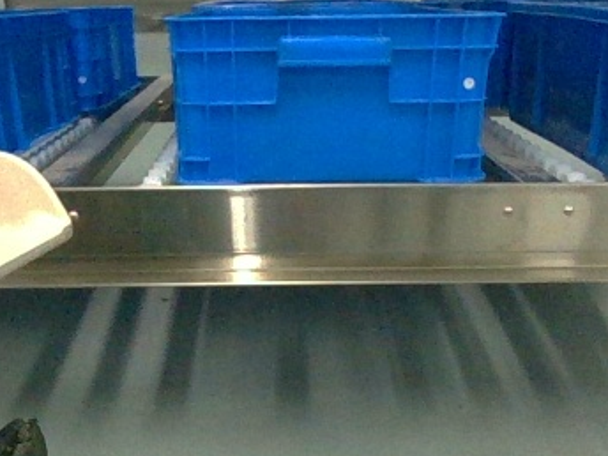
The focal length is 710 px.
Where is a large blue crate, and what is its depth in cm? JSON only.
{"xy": [296, 89], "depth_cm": 64.5}
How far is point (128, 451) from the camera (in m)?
0.917
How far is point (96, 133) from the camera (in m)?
1.059
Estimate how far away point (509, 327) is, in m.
1.158
